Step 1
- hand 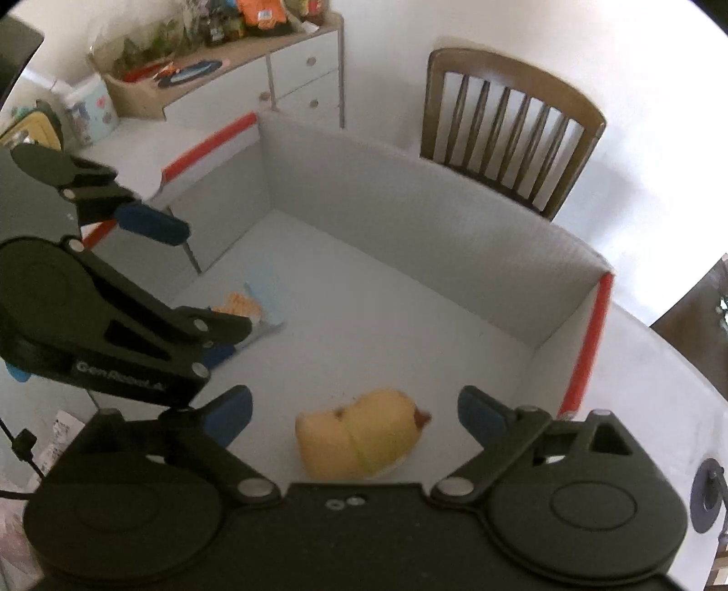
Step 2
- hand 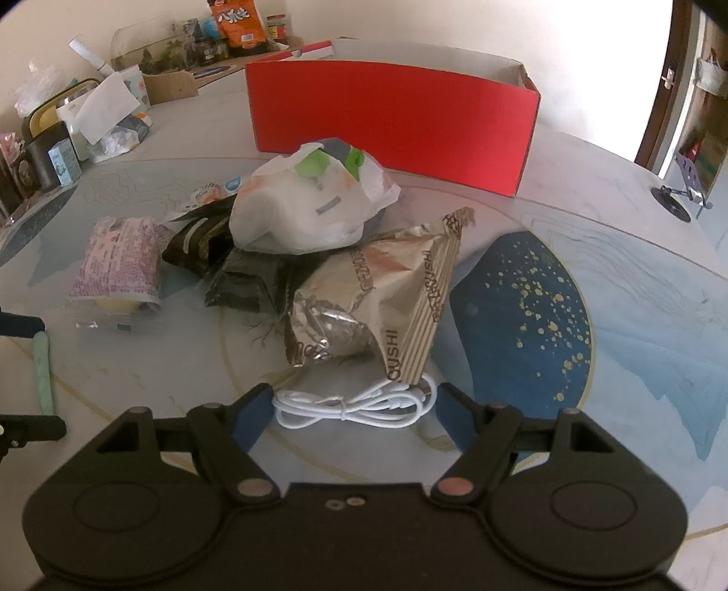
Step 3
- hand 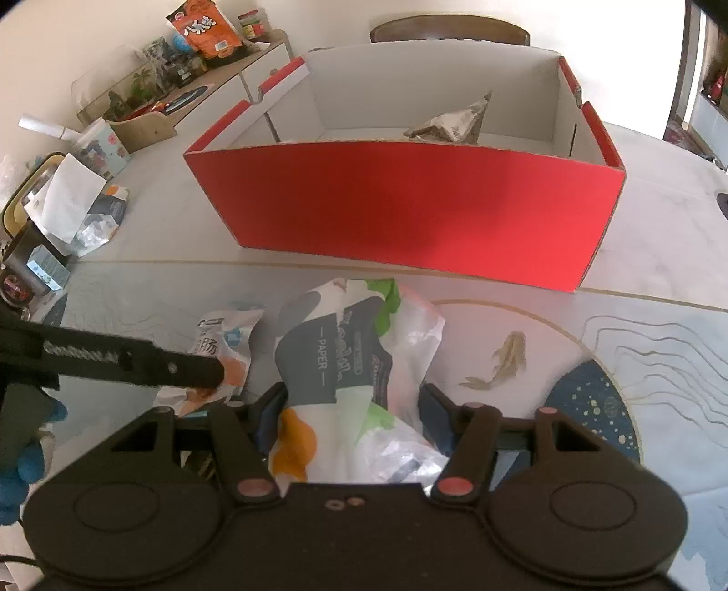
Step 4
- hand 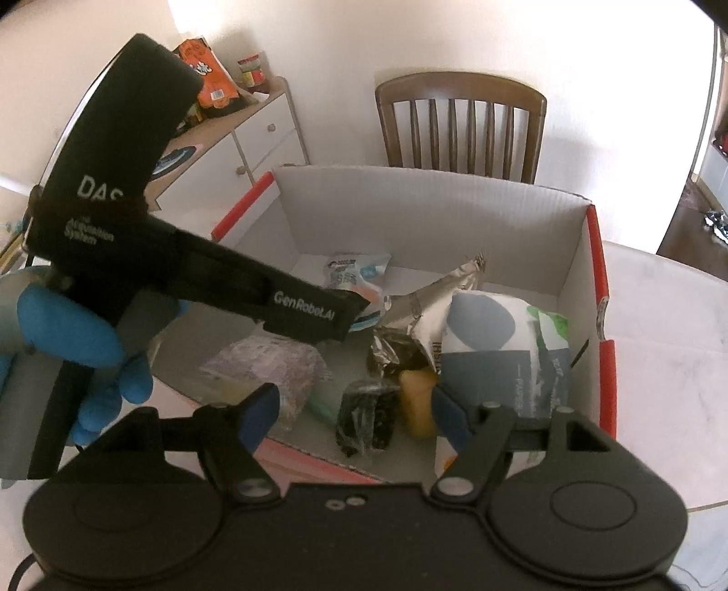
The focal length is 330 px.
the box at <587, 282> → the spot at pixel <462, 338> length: 4 inches
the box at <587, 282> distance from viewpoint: 7 inches
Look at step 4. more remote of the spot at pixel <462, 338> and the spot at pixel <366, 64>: The spot at pixel <366, 64>
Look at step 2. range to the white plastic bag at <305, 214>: 6 inches
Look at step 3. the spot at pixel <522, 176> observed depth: 5 inches
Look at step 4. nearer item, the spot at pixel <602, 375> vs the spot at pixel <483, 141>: The spot at pixel <602, 375>
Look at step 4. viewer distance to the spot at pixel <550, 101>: 25 inches
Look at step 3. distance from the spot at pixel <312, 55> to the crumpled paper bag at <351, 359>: 13 inches
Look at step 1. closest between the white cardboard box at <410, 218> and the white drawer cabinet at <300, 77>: The white cardboard box
